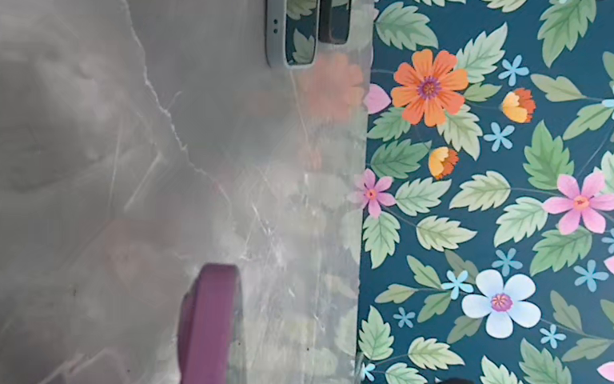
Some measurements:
Tell me the distance from the camera to the spot at (399, 93). In centimetres, please. Just the number.
73.8
So how far away from us is the spot at (553, 146) in this picture? In centimetres, please. Just the number.
71.1
How far does the spot at (15, 69) lie from the point of view of this shot? In centimetres, please. Just the number.
11.9
Please tell me the depth of the spot at (605, 129) as seen from the camera. In centimetres, please. Just the number.
69.3
